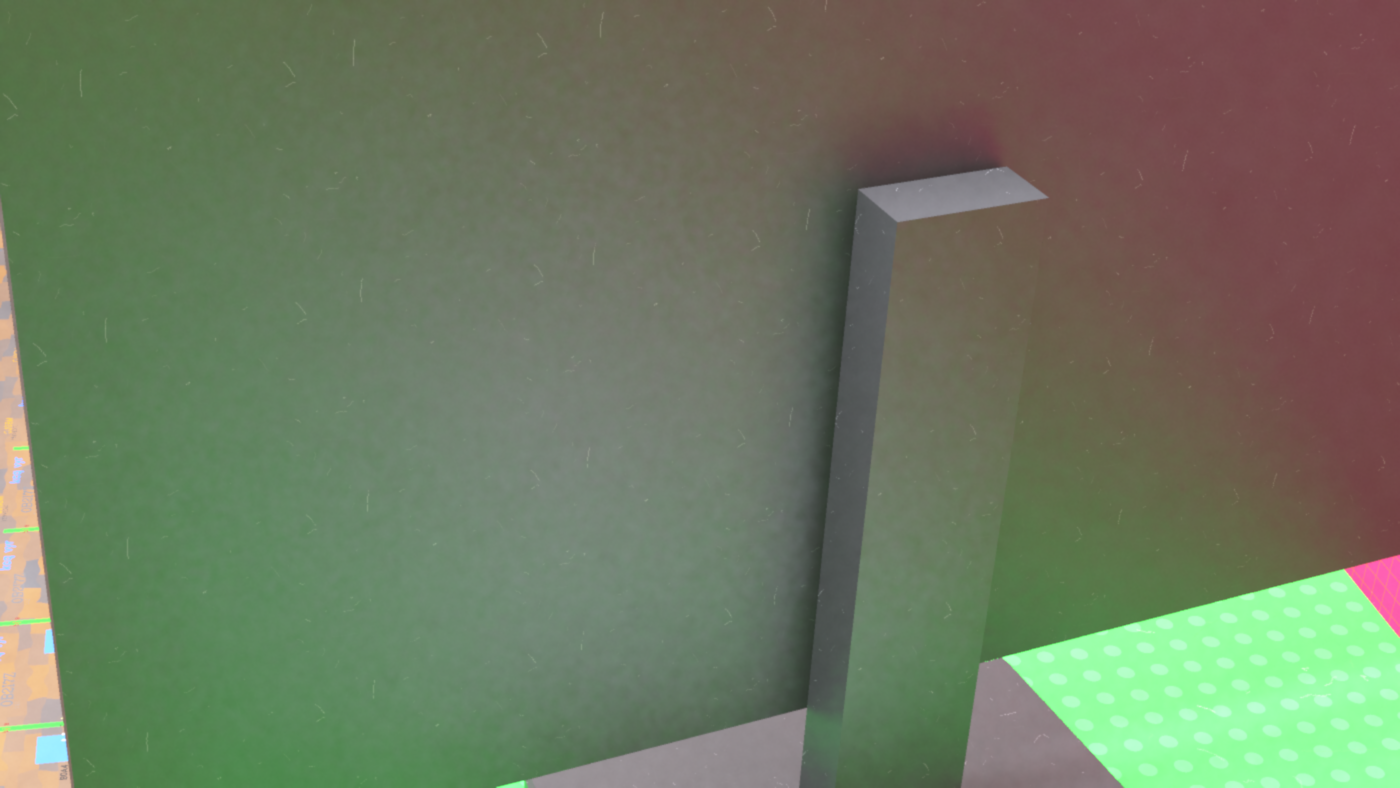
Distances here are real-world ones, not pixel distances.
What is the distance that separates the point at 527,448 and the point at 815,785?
0.195m

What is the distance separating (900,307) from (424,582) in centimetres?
17.4

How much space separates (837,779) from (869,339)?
6.92 inches

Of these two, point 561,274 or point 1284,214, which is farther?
point 1284,214

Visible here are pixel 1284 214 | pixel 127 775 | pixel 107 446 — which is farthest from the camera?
pixel 1284 214

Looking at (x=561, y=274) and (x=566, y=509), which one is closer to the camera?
(x=561, y=274)

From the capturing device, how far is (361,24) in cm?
57.2

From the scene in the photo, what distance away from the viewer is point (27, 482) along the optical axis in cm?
237.0

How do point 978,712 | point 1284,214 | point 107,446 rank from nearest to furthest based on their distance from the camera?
point 107,446 → point 1284,214 → point 978,712

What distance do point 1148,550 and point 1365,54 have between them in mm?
203

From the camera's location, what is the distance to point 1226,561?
0.836m

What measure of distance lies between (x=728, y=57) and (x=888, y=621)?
21.5 centimetres

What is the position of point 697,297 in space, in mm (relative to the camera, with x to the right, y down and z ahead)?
(-1, -30, 664)

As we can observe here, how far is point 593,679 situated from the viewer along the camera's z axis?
723mm

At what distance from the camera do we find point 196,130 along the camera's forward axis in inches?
22.29

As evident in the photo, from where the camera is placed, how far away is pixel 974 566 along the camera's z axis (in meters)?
0.737

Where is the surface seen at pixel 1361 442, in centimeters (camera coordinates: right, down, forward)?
(26.1, 1.9, 83.6)

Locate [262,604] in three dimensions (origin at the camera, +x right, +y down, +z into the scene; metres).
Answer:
(-0.134, 0.064, 0.650)

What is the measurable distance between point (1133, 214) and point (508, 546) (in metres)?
0.241

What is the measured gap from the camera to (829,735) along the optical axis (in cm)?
75.9

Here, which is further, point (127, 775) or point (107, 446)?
point (127, 775)

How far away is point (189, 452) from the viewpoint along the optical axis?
613mm

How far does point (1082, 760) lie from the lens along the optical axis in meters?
0.853
